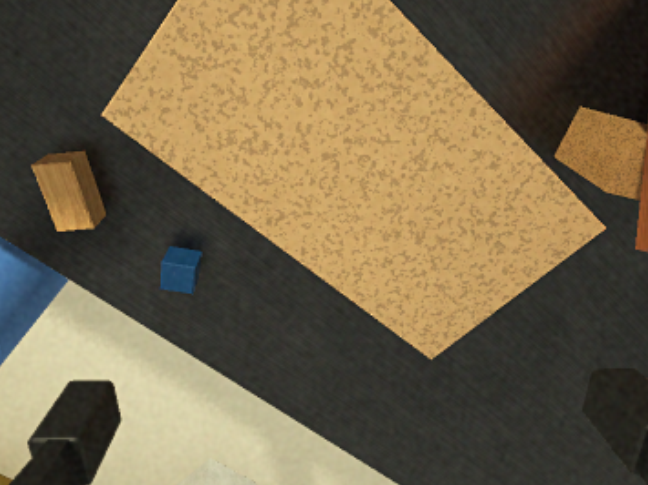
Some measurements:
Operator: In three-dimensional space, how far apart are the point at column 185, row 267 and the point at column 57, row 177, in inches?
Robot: 4.1 inches
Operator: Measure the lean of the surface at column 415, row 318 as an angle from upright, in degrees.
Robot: 90 deg
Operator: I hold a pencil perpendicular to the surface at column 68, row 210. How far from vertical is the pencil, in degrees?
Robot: 0 deg
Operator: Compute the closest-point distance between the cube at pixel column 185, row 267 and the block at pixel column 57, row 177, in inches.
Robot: 2.0 inches
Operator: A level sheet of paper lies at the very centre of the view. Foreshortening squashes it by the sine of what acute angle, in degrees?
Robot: 61 deg
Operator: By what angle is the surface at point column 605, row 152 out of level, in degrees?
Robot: 90 deg
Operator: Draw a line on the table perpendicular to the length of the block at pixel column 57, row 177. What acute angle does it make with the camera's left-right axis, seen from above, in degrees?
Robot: 1 deg
